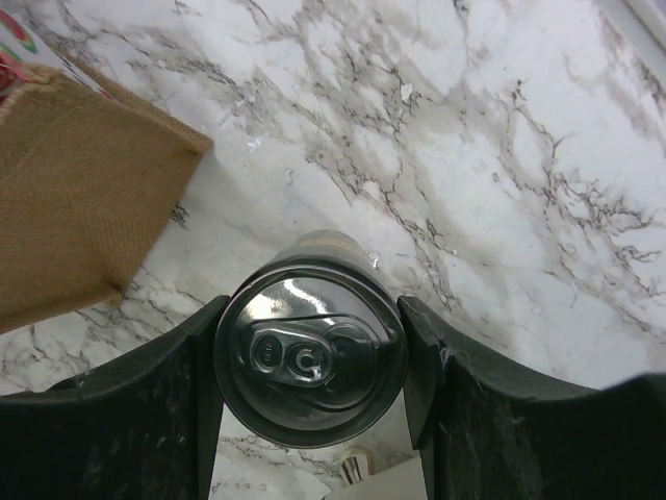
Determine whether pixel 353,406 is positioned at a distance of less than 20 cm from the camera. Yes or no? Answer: Yes.
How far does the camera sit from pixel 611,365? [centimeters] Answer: Roughly 31.9 cm.
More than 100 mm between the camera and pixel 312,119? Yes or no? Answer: Yes.
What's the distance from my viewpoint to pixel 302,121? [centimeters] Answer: 29.1 cm from the camera.
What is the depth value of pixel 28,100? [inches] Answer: 5.3 in, roughly.
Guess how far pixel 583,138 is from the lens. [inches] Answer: Estimated at 11.9 in.
